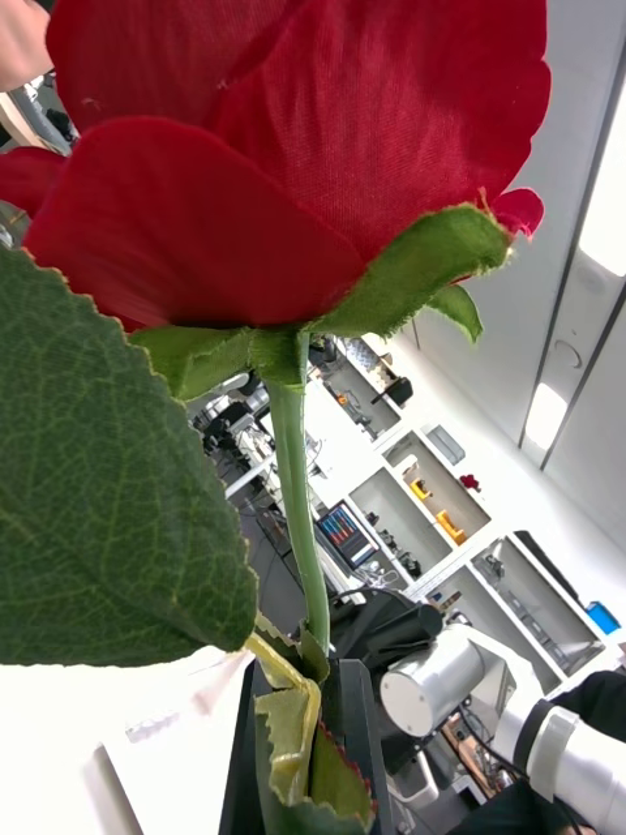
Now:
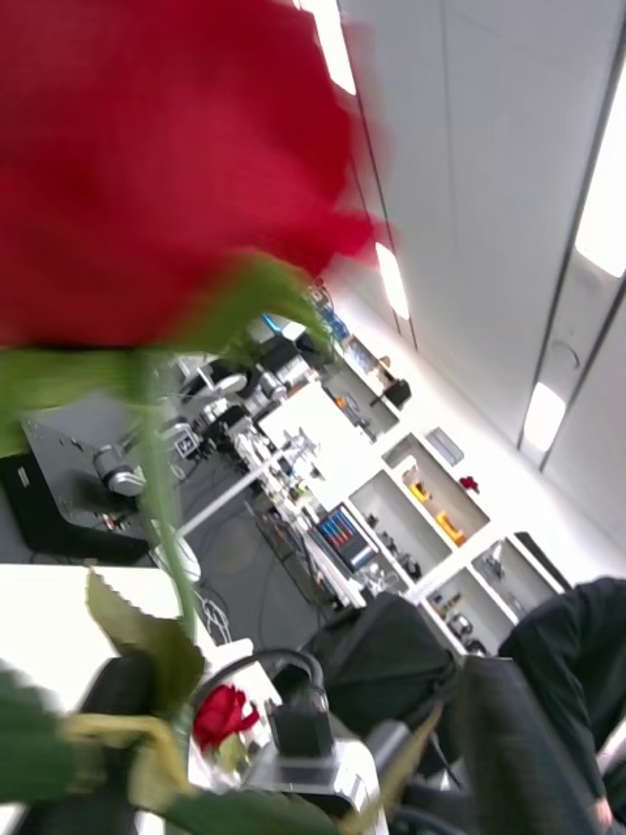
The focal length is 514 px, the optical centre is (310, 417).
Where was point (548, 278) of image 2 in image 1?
[551, 278]
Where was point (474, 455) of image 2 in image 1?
[475, 454]
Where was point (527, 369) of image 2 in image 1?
[529, 369]
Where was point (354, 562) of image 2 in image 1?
[354, 560]
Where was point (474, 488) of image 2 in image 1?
[474, 487]
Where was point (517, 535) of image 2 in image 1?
[517, 534]
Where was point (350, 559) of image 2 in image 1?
[350, 556]
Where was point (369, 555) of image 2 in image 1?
[369, 552]
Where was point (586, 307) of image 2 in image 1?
[588, 307]
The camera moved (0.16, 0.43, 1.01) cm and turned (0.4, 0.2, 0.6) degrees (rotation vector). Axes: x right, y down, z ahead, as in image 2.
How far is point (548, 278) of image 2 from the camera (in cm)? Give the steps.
Same point in image 1: (551, 278)
Lens distortion: small
With the camera's turn undone = (551, 278) rotated by (-0.4, -0.2, -0.6) degrees = (547, 280)
Parallax in y = 280 - 278 = 2 px, too small to triangulate
Estimated depth ≈ 337.6 cm
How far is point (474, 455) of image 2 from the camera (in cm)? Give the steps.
Same point in image 1: (475, 454)
Lens distortion: small
With the camera's turn undone = (475, 454) rotated by (-0.4, -0.2, -0.6) degrees = (474, 456)
Parallax in y = 456 - 455 = 1 px, too small to triangulate
Estimated depth ≈ 575.2 cm
